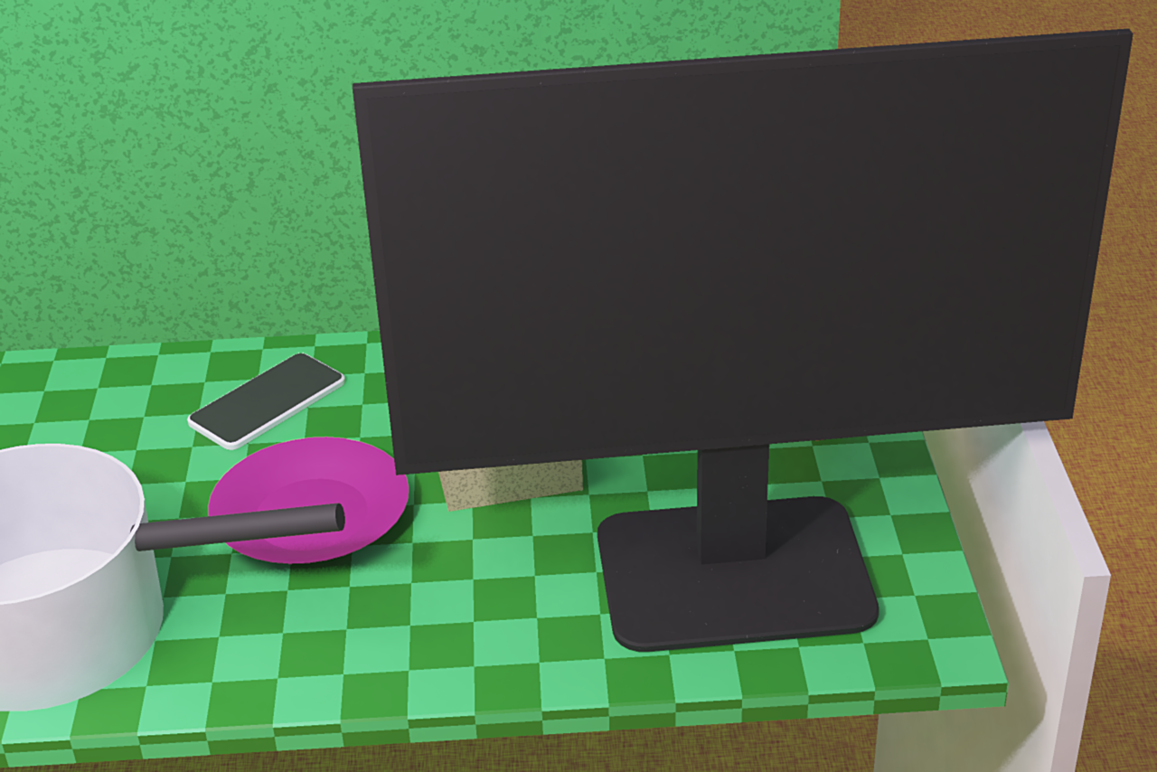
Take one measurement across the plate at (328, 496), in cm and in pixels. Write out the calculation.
Actual size ~ 17.5 cm
Edge pixels: (209, 514), (408, 485)
Size in the image = sqrt((408 - 209)**2 + (514 - 485)**2) = 201 px
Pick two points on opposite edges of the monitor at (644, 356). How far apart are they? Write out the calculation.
Actual size ~ 54.7 cm
Edge pixels: (384, 375), (1086, 326)
Size in the image = sqrt((1086 - 384)**2 + (375 - 326)**2) = 704 px
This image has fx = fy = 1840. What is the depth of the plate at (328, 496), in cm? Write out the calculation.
Distance = focal length * actual size / size in the image = 1840 * 17.5 / 201 = 160.2 cm
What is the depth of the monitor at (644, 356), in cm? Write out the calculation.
Distance = focal length * actual size / size in the image = 1840 * 54.7 / 704 = 143.0 cm
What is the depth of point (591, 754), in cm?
241.4
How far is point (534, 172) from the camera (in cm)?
130.7
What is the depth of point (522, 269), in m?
1.354
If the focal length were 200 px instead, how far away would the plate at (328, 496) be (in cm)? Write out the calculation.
Distance = focal length * actual size / size in the image = 200 * 17.5 / 201 = 17.4 cm
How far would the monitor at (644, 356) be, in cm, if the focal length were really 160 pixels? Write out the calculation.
Distance = focal length * actual size / size in the image = 160 * 54.7 / 704 = 12.4 cm
